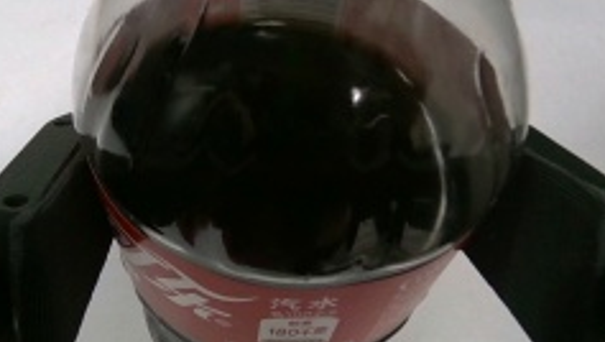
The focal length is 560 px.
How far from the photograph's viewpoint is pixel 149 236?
72 mm

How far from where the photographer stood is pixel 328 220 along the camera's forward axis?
0.068 m

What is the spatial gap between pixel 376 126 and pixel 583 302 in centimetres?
4.2

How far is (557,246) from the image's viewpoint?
0.087m

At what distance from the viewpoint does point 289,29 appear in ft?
0.210

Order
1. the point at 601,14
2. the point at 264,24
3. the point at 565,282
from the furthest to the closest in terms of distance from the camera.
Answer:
the point at 601,14 → the point at 565,282 → the point at 264,24

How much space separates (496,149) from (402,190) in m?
0.019

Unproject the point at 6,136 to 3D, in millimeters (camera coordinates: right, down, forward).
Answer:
(-124, -14, 219)

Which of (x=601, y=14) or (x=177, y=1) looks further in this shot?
(x=601, y=14)

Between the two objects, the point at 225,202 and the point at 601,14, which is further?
the point at 601,14

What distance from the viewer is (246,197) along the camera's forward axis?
67 millimetres

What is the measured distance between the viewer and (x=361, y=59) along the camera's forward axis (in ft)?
0.214

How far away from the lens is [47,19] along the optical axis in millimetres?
254

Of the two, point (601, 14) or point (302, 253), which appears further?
point (601, 14)

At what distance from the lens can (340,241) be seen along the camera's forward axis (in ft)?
0.227

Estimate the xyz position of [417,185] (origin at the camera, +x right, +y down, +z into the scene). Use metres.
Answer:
(0.014, 0.002, 0.070)

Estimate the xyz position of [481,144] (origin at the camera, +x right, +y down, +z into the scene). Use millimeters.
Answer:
(23, -4, 76)

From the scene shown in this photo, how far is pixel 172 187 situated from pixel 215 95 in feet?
0.043

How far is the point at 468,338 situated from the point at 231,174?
16.6 cm

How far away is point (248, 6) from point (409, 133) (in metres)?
0.025

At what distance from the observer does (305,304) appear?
2.92 inches

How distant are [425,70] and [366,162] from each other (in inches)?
0.52

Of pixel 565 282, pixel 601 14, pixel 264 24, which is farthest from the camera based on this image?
pixel 601 14
